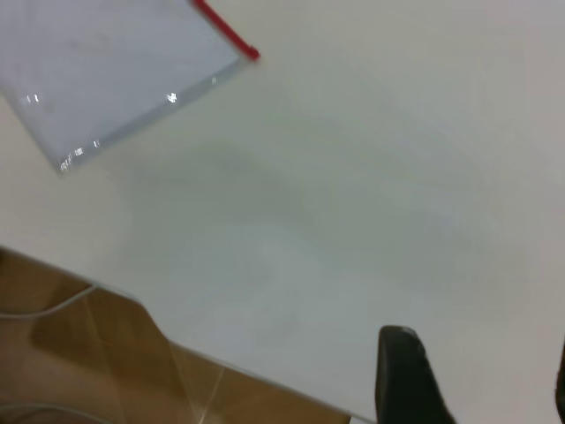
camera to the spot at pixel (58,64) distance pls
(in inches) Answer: 22.8 in
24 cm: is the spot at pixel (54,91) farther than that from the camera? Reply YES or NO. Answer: YES
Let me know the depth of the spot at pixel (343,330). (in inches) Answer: 18.2 in
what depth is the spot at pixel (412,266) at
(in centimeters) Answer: 48.8 cm
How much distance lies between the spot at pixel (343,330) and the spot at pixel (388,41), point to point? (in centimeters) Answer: 33.0 cm
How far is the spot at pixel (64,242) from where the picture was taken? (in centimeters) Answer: 49.4 cm
